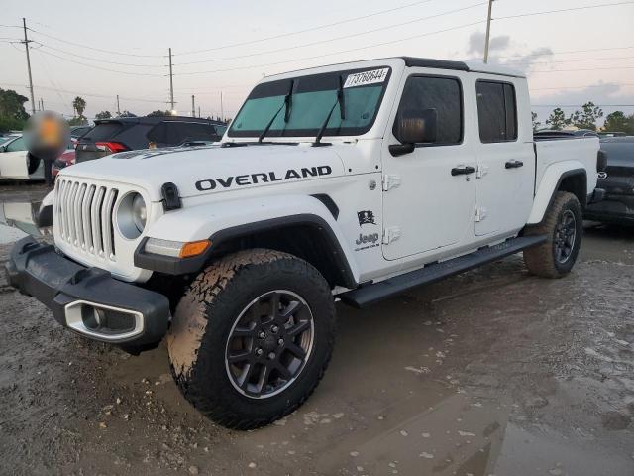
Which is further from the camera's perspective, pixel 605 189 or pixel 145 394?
pixel 605 189

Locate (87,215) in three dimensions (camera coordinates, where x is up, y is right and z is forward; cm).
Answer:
(12, -125, 280)

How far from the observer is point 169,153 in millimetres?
3039

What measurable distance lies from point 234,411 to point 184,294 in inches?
24.5

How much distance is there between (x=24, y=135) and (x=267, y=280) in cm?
887

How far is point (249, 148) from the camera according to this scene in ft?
10.7

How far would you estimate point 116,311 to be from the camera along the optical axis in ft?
7.52

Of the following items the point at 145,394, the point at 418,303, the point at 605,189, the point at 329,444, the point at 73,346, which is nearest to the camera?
the point at 329,444

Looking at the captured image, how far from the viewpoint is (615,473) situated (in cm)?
236

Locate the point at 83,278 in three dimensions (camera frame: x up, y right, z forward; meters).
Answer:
(-0.20, -1.14, 2.50)

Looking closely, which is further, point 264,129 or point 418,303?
point 418,303

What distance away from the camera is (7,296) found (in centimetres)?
466

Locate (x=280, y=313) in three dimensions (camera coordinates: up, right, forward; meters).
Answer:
(-0.40, -0.19, 2.70)

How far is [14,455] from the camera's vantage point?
2463 mm

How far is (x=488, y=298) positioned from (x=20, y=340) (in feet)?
12.8

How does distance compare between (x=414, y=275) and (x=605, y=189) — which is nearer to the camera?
(x=414, y=275)

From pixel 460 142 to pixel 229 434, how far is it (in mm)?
2622

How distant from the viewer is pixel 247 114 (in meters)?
4.23

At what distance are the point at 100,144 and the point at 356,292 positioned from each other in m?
7.07

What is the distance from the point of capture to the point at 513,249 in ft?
14.9

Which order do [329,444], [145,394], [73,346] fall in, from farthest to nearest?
[73,346] → [145,394] → [329,444]

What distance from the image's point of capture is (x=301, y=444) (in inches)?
102

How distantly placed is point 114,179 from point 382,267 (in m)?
1.70
